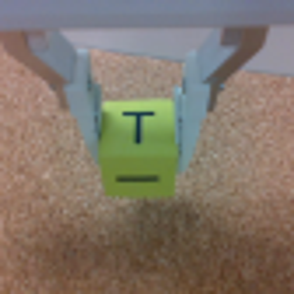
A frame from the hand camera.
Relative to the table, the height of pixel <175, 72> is 0.0 inches.
